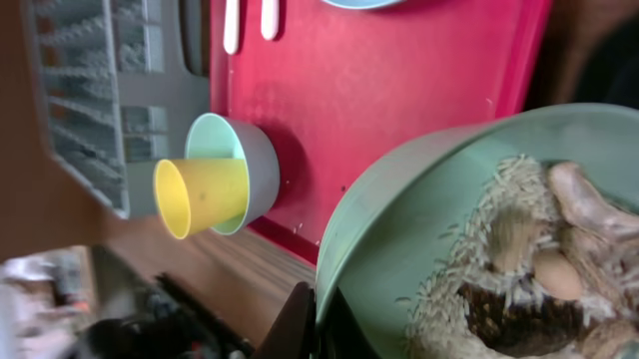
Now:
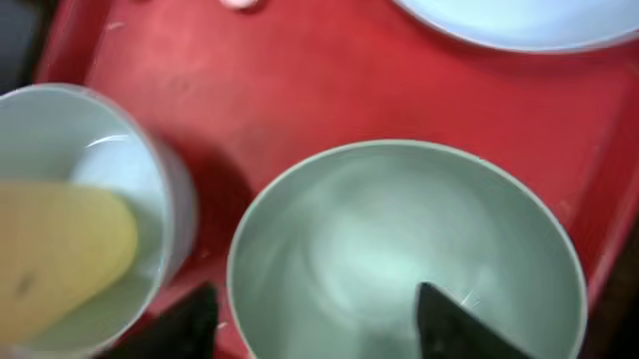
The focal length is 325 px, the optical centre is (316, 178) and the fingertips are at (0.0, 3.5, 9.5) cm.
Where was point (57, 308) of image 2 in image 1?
[218, 211]
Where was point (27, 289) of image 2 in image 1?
[204, 198]
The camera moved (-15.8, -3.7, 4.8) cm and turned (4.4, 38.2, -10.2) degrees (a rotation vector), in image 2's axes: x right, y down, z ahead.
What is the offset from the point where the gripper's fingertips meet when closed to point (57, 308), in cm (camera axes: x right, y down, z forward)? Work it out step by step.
Match in image 1: (218, 211)
Lens distortion: small
Without the rotation = (218, 211) rotated by (-4.4, -38.2, 10.2) degrees = (-164, 209)
Shift in x = -164 - 57 = -221 px
Pixels from centre = -164 - 316 = -480 px
Depth = (focal length * move right - pixels from centre * move ahead) / shift = (325 * (-15.8) - (-480) * 4.8) / (-221) = (-5135 - (-2304)) / (-221) = -2831 / (-221) = 12.8 cm
Right of the camera: about -10.3 cm
Down from the camera: about 5.3 cm
Offset = (right, down, depth) - fingertips = (-10.3, 5.3, 12.8) - (0.0, 3.5, 9.5) = (-10.3, 1.8, 3.3) cm
Between the fingers? no
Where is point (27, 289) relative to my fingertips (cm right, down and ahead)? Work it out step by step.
Match in image 1: (204, 198)
Lens distortion: small
Without the rotation = (204, 198) rotated by (-4.4, -38.2, 10.2) degrees = (-198, 183)
Shift in x = -198 - 27 = -225 px
Pixels from centre = -198 - 316 = -514 px
Depth = (focal length * move right - pixels from centre * move ahead) / shift = (325 * (-15.8) - (-514) * 4.8) / (-225) = (-5135 - (-2467.2)) / (-225) = -2667.8 / (-225) = 11.9 cm
Right of the camera = (x - centre x) * depth / focal length = (27 - 316) * 11.9 / 325 = -10.6 cm
Down from the camera = (y - centre y) * depth / focal length = (289 - 178) * 11.9 / 325 = 4.1 cm
Offset = (right, down, depth) - fingertips = (-10.6, 4.1, 11.9) - (0.0, 3.5, 9.5) = (-10.6, 0.6, 2.4) cm
Between the fingers? no
